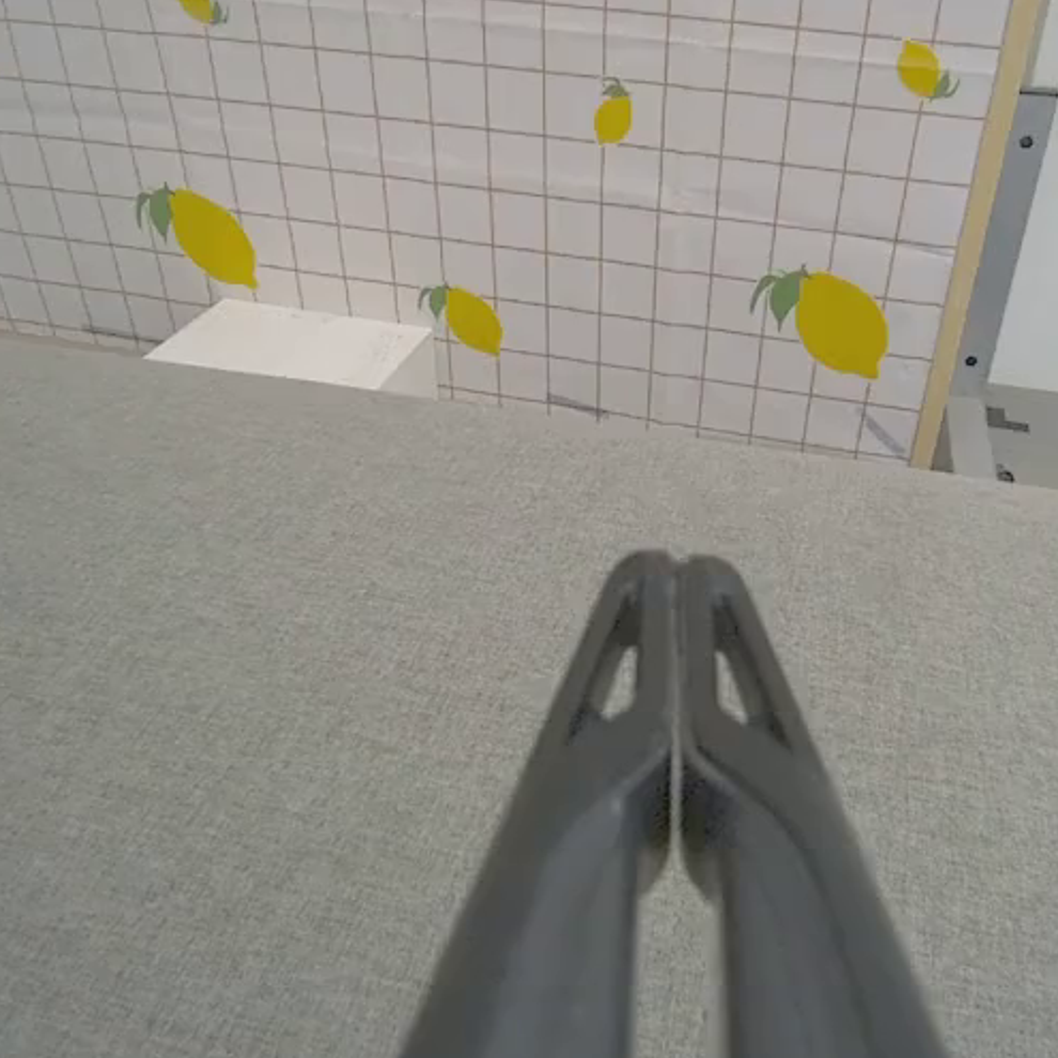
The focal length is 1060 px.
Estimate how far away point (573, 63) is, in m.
0.846
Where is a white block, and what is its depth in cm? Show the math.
Pixel: (281, 343)
Edges: (185, 328), (432, 362)
Apparent size = √((432 − 185)² + (362 − 328)²) = 249 px
Actual size ≈ 24.1 cm
Depth = focal length × actual size / apparent size = 1060 × 24.1 / 249 = 102.6 cm
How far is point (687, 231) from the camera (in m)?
0.898
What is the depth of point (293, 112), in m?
0.921
